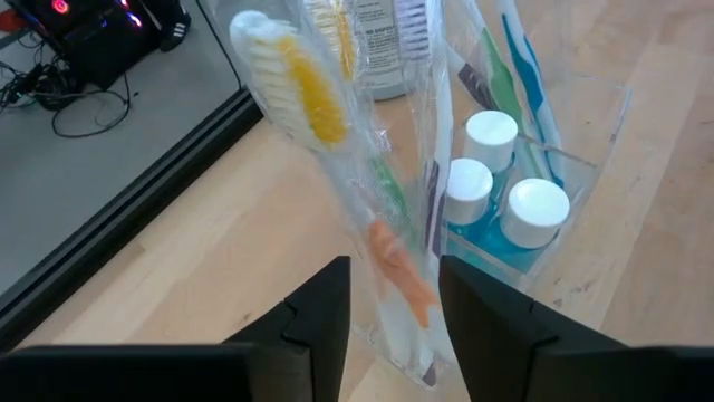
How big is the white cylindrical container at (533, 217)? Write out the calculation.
Physical size ≈ 2.9 cm
Edge pixels: (521, 247), (548, 180)
Apparent size = √((548 - 521)² + (247 - 180)²) = 72 px
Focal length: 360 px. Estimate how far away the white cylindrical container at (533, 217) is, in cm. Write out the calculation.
Depth = focal length × physical size / apparent size = 360 × 2.9 / 72 = 14.5 cm
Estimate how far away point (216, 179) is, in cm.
30.0
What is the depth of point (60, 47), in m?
1.767
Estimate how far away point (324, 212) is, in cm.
26.6
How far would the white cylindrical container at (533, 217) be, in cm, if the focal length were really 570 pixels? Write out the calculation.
Depth = focal length × physical size / apparent size = 570 × 2.9 / 72 = 23.0 cm
